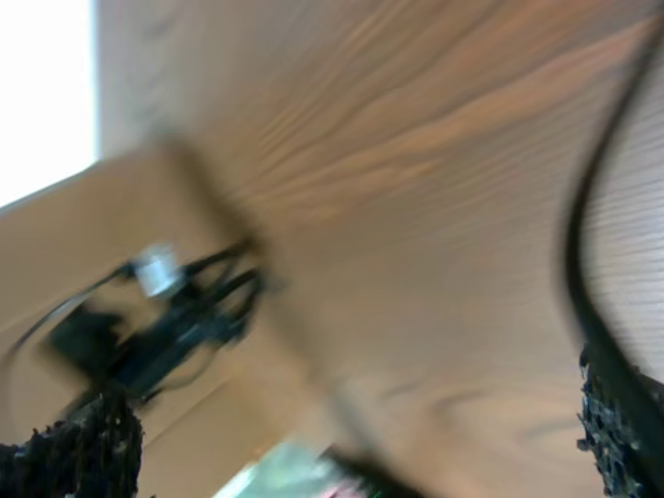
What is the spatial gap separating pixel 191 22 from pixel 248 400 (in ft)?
3.152

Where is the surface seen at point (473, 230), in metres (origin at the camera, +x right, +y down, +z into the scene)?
(0.085, -0.011, 0.265)

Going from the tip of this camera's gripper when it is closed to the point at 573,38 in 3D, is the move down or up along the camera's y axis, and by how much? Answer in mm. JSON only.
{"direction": "up", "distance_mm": 117}

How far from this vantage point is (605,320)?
0.754 ft

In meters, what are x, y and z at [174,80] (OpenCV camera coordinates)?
(-0.161, -0.173, 0.463)

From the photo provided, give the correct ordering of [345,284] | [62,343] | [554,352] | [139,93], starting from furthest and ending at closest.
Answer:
1. [139,93]
2. [62,343]
3. [345,284]
4. [554,352]

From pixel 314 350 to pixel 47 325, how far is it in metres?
0.680

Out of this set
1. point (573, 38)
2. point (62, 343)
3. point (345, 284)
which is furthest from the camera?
point (62, 343)

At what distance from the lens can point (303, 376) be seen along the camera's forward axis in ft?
2.267

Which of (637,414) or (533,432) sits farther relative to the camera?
(533,432)

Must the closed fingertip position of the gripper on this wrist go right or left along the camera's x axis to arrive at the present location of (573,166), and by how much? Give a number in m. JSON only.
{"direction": "right", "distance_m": 0.107}

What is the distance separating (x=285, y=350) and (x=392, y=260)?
38.8 cm

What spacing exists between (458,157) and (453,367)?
0.191 metres

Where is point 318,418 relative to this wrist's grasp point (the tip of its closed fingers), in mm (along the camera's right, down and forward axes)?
(-24, 253, 667)

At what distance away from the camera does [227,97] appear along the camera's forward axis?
399 mm

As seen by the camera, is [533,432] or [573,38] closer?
[573,38]

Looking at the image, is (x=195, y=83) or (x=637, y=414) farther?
(x=195, y=83)

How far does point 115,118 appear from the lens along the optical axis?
69.2 centimetres

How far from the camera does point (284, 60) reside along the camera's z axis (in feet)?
1.021

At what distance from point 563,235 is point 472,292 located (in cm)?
8.6

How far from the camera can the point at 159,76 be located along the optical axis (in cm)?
48.3

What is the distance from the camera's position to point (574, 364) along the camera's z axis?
10.32 inches

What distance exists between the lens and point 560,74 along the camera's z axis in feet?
0.597

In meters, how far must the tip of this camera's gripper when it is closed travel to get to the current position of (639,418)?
0.054

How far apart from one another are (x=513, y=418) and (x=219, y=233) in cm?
43.4

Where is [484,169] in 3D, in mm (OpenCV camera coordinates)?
(81, -42, 236)

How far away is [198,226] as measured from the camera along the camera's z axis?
2.204 feet
